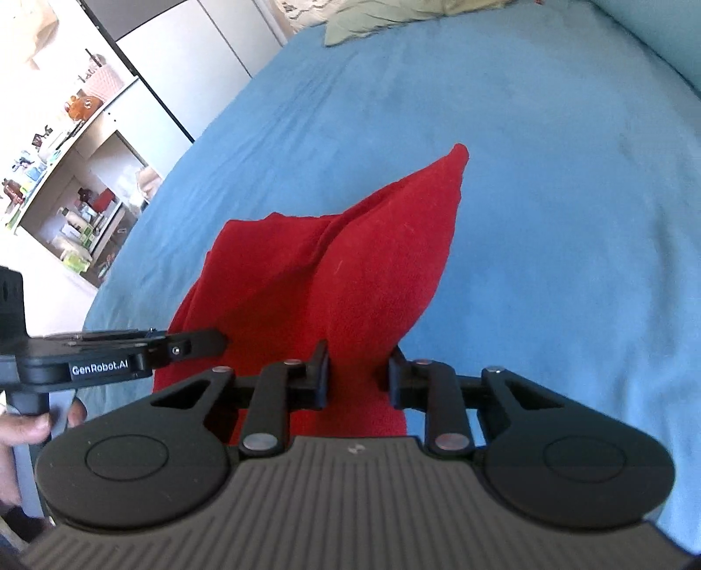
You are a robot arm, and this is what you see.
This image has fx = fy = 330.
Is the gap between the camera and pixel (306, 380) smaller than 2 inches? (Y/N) N
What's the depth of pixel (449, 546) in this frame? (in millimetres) Maybe 35 millimetres.
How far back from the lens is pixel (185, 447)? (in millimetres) Estimated at 52 millimetres.
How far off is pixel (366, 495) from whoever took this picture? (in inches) About 1.8 inches from the camera.
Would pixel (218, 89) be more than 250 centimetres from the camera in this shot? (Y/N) N
